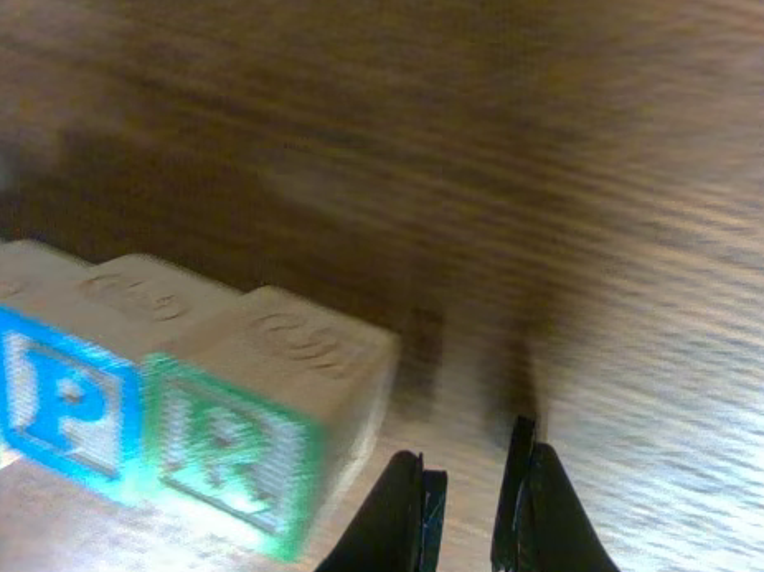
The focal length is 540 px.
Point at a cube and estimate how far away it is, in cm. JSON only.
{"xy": [271, 379], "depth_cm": 8.3}
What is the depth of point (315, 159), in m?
0.095
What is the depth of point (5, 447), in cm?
9.9
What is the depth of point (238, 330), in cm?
9.3
